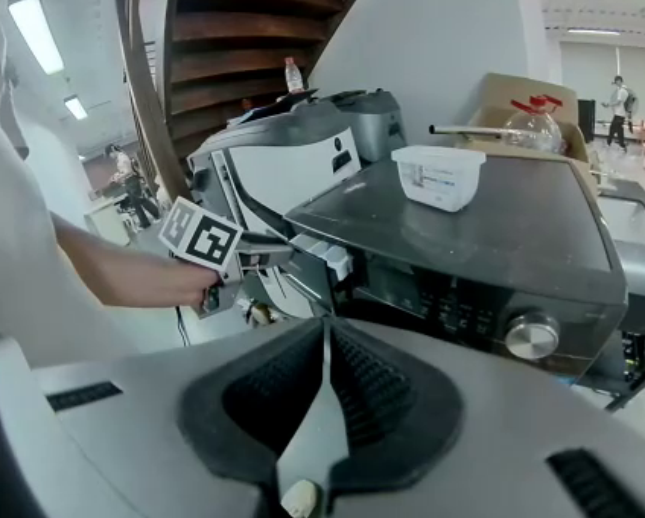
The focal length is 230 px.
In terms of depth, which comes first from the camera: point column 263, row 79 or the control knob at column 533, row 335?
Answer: the control knob at column 533, row 335
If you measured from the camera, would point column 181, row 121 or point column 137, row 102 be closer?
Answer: point column 137, row 102
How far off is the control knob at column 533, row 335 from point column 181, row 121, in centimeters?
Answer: about 206.0 centimetres
